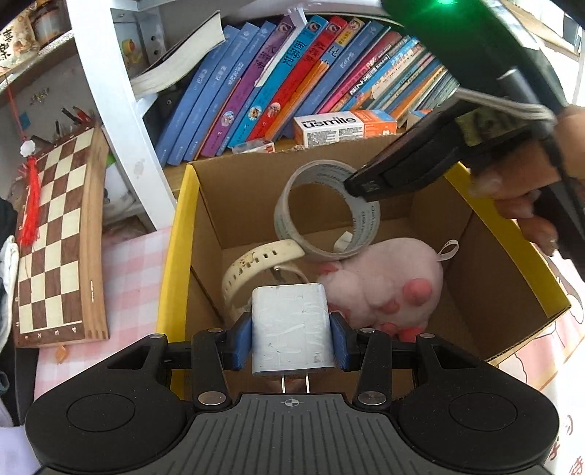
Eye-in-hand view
Estimate how far from the lens the pink checked tablecloth at column 128, row 281 is. Report lengths in mm. A rough figure will do. Digits only.
291
Please estimate how far the white watch strap at column 252, row 266 lies from the white charger plug at column 292, row 329. Report lengths in mm. A rough figure will do. Digits only.
70
I'd like to know the distance between the pink plush toy at column 387, row 281 and the white shelf post at column 117, row 109. Report lengths in mm. A rough figure will do. Digits only.
311
Which is nearest the camera out of the pink plush toy at column 387, row 281 and the white shelf post at column 117, row 109?
pink plush toy
